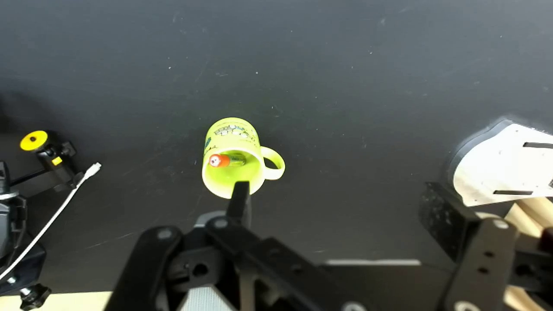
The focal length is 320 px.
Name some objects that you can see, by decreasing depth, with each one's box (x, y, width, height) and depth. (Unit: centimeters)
yellow-green mug: [202, 117, 83, 82]; 44.0 cm
orange marker: [209, 154, 37, 14]; 39.2 cm

